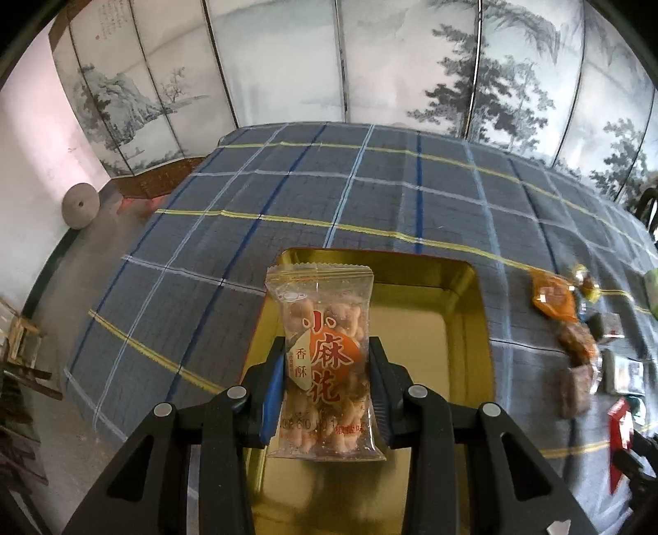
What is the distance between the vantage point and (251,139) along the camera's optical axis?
49.0cm

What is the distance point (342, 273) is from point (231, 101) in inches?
45.00

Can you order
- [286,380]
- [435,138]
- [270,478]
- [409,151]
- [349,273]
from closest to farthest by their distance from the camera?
[286,380], [349,273], [270,478], [409,151], [435,138]

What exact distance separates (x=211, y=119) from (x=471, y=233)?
1.22m

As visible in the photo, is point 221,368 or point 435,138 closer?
point 221,368

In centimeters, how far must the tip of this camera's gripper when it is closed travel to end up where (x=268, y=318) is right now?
7.8

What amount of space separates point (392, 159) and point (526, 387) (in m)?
0.38

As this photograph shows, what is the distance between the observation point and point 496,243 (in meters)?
0.27

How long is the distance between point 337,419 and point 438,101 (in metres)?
1.02

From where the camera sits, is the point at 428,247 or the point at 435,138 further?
the point at 435,138

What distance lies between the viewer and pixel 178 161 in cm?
122.4

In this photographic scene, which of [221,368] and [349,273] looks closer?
[349,273]

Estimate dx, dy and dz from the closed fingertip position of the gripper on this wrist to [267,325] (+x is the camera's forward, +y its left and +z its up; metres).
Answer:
(0.060, 0.047, -0.001)

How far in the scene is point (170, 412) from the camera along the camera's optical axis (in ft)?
0.20

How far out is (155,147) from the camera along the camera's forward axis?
1119 millimetres

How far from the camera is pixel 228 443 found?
5.3 centimetres

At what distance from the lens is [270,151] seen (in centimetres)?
43.9

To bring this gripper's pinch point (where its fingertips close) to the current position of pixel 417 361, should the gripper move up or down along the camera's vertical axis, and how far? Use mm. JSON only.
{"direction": "down", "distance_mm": 36}

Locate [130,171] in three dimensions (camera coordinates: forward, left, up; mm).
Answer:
(1257, 1384, 758)

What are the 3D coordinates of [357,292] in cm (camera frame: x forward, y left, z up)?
(11.5, -1.3, -0.6)

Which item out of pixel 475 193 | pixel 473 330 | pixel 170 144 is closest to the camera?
pixel 473 330

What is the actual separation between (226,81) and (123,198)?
154.8cm

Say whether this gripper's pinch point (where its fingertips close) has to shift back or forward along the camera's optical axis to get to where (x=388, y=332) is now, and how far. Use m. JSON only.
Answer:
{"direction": "forward", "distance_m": 0.090}

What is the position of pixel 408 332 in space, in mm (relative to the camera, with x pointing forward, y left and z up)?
(218, -72, -47)

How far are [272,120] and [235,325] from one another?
1025mm

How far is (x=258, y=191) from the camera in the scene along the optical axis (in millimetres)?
362

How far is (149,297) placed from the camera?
0.876ft
